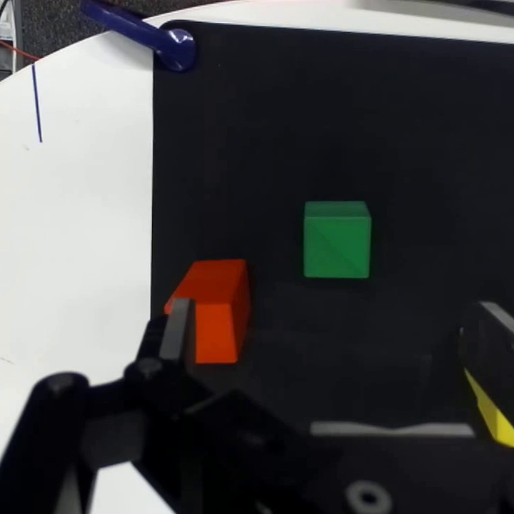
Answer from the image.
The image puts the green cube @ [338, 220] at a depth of 0.37 m.
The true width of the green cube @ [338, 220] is 0.05 m.
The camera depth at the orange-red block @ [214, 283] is 0.39 m.
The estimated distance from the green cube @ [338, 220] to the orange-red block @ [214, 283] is 0.11 m.
